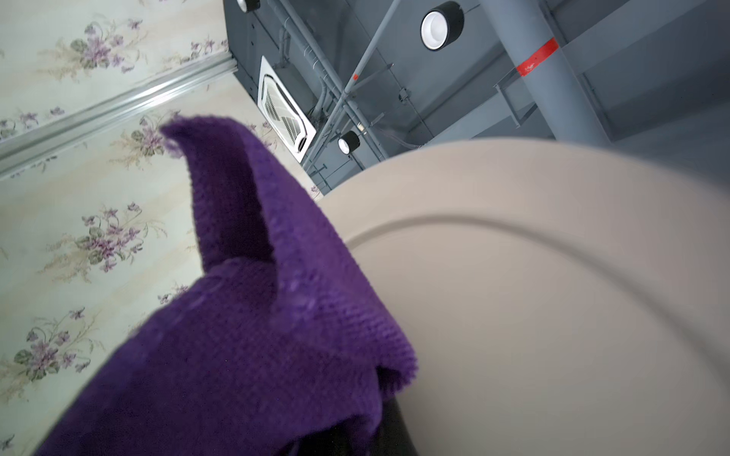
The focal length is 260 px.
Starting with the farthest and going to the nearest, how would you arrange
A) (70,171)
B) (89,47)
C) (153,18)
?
(70,171) > (153,18) > (89,47)

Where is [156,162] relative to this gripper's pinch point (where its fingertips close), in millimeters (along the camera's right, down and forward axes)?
(-485, -189, 512)

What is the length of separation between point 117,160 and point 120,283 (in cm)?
25.6

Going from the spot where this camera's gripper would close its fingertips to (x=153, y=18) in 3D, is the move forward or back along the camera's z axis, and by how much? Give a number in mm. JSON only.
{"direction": "forward", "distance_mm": 394}

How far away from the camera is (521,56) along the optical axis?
47.83 inches

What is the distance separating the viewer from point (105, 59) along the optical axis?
0.488 m

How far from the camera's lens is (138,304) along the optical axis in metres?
0.560

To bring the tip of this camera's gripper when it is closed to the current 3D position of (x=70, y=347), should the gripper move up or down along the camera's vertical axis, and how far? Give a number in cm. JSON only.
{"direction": "down", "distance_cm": 17.7}

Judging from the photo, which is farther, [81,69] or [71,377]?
[71,377]

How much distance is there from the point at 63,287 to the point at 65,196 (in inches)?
6.96

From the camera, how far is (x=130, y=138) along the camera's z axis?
23.27 inches

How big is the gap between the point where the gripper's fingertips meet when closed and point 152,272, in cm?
67.5

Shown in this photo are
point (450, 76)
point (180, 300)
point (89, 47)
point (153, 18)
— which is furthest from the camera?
point (450, 76)

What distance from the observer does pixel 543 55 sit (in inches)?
45.97

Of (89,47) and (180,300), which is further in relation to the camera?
(89,47)

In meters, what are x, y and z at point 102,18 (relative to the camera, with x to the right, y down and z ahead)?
(-0.437, -0.329, 0.432)

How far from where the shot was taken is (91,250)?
53.9 centimetres

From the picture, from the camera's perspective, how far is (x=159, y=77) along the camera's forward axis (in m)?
0.598

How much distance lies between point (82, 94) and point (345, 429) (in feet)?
2.507

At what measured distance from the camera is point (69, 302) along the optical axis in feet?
1.688

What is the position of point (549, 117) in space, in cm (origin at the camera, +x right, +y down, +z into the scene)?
(94.9, -50.8, 128.5)

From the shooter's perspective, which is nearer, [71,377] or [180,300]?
[180,300]

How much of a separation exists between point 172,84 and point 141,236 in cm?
34.6

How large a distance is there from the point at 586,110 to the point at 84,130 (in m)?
1.821

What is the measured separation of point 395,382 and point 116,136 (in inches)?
31.25

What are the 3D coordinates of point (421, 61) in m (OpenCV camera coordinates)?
(0.596, -1.508, 2.516)

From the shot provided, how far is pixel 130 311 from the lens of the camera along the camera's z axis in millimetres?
552
